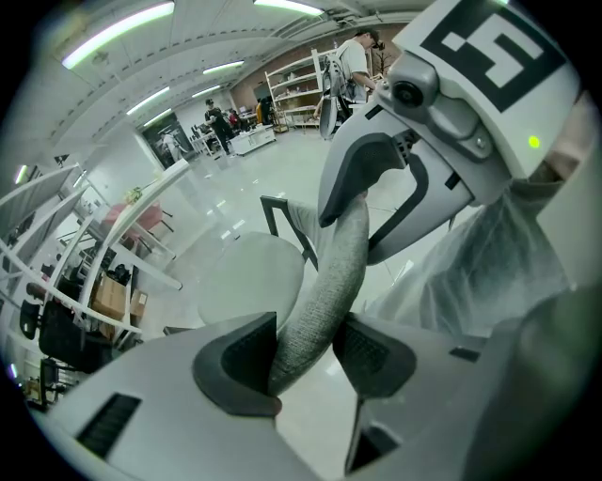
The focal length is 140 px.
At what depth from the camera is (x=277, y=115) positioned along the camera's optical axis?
347.6 centimetres

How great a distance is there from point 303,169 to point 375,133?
6.583 ft

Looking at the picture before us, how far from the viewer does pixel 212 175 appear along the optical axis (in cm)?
260.3

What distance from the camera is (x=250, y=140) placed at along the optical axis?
2.774 metres

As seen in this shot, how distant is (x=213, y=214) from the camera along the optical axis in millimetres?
1657

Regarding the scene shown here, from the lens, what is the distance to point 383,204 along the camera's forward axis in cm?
118.8

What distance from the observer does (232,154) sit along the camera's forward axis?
320.3 cm

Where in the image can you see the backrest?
(330,273)

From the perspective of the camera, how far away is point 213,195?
198.6 cm

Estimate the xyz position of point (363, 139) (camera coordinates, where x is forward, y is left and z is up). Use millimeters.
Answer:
(90, -47, 77)

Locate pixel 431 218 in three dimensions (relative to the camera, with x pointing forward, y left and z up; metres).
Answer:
(0.077, -0.089, 0.015)

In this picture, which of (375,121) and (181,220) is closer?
(375,121)

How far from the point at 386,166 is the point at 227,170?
3.200 meters

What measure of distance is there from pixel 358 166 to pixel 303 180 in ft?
5.642

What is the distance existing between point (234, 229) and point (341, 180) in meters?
1.471

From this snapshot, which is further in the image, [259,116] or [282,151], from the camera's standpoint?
[259,116]

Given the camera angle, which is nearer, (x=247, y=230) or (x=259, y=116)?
(x=247, y=230)

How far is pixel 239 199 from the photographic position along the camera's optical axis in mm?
1727
